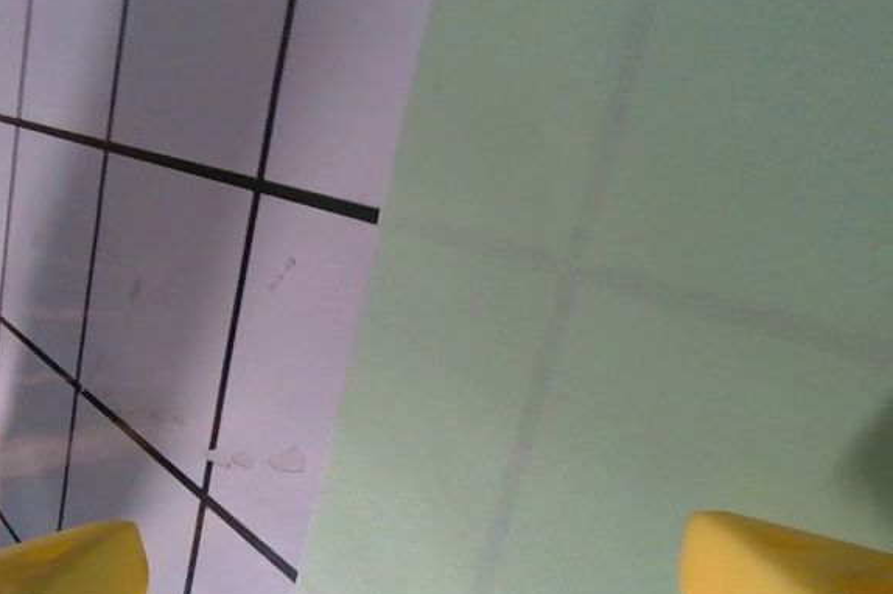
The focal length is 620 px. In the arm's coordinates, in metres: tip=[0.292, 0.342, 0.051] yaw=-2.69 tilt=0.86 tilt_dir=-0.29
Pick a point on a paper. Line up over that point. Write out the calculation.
Paper: at (629, 328)
Spot straight below the gripper: (532, 505)
Error right in the image ≈ 0.022 m
Error up in the image ≈ 0.033 m
Image right, in the arm's axes = (cos(yaw), sin(yaw)) = (cos(-2.69), sin(-2.69)) = (-0.900, -0.436)
Image up, in the arm's axes = (-sin(yaw), cos(yaw)) = (0.436, -0.900)
Move = error right · image right + error up · image up = 0.022 · (-0.900, -0.436) + 0.033 · (0.436, -0.900) = (-0.005, -0.039) m
Goal = tip + move = (0.292, 0.342) + (-0.005, -0.039) = (0.287, 0.303) m
Distance to move = √((-0.005)² + (-0.039)²) = 0.039 m
Lined up already (within 0.02 m)? 0.039 ≥ 0.02, so no
